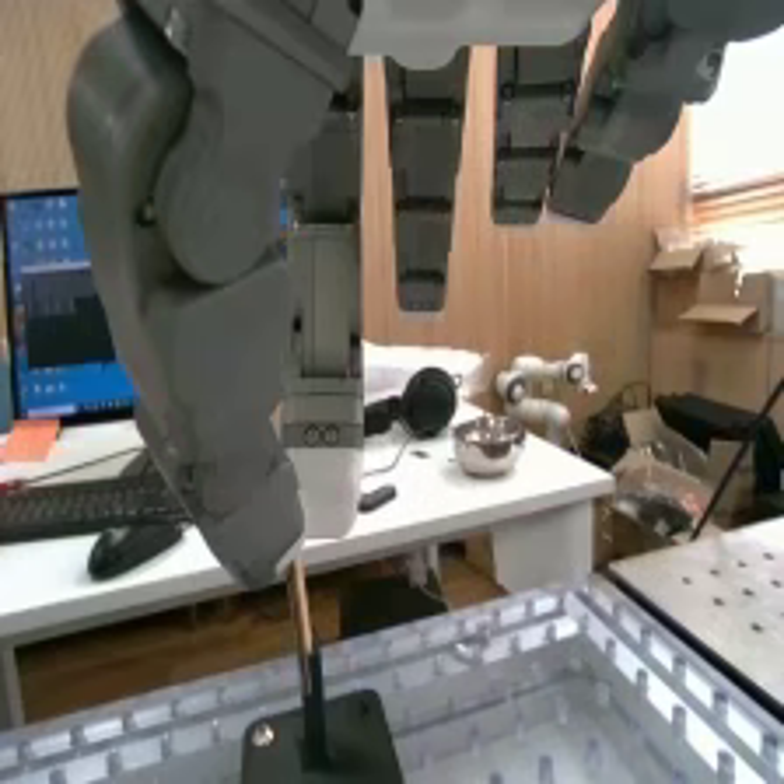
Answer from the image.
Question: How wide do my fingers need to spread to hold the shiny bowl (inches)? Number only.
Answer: 3.8

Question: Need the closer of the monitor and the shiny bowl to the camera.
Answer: shiny bowl

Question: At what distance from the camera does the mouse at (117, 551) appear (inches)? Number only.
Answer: 21.6

